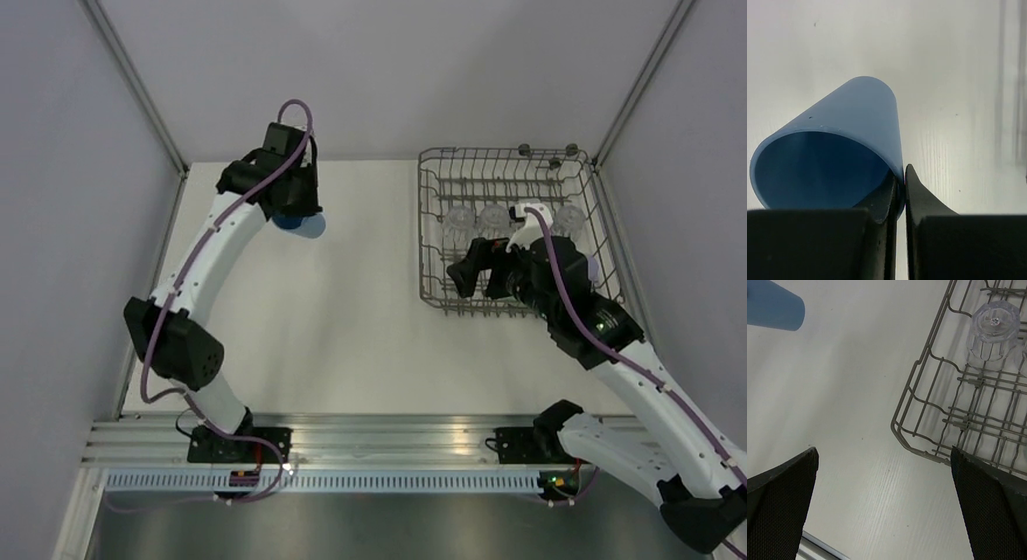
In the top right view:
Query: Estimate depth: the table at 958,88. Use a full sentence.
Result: The distance from the camera to the table at 958,88 is 371 mm.
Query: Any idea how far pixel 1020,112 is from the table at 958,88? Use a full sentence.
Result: The direct distance between pixel 1020,112 and the table at 958,88 works out to 123 mm.
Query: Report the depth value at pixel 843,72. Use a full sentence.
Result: The depth of pixel 843,72 is 356 mm.
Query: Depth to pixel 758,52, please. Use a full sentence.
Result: The depth of pixel 758,52 is 344 mm.
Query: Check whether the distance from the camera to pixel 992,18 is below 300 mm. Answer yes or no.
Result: No
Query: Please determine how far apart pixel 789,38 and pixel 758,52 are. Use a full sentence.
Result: The distance separating pixel 789,38 and pixel 758,52 is roughly 49 mm.
